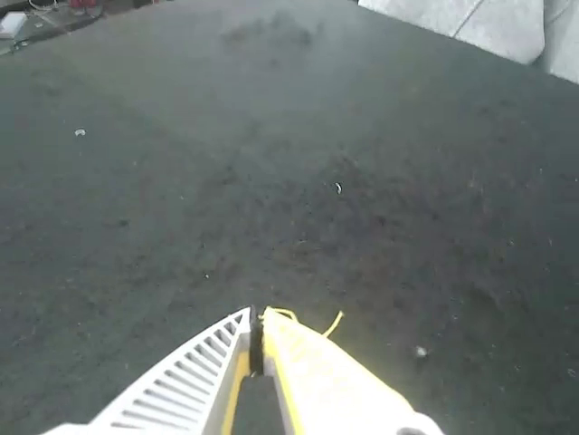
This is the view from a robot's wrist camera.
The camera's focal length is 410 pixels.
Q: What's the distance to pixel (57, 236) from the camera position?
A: 0.248 meters.
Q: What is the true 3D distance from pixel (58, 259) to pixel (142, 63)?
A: 0.201 meters.
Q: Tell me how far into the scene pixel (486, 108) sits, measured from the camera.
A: 0.340 meters.
